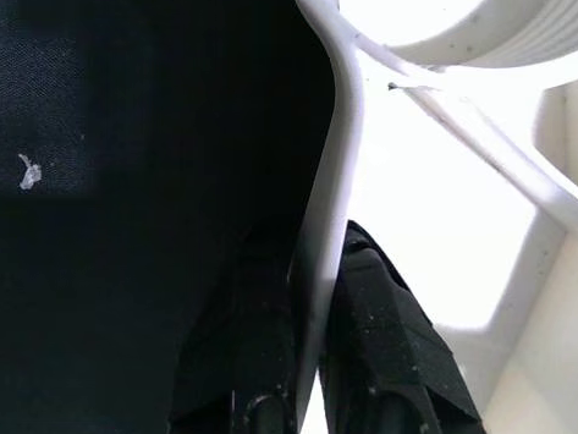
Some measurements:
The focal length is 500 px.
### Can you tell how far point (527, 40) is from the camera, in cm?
10.5 centimetres.

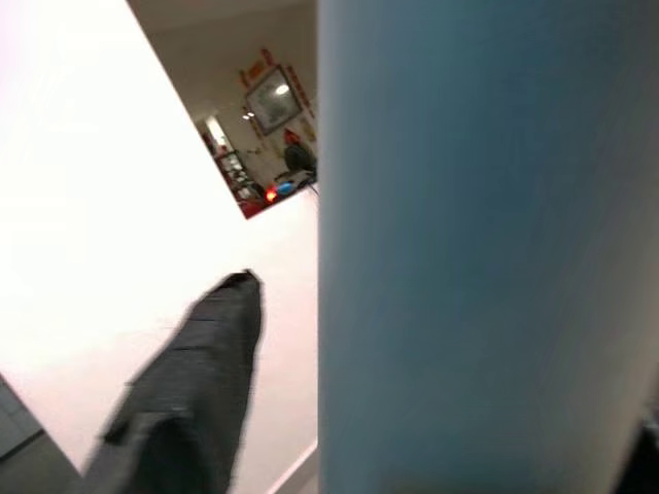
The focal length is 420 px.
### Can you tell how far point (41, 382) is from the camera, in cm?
77.5 centimetres.

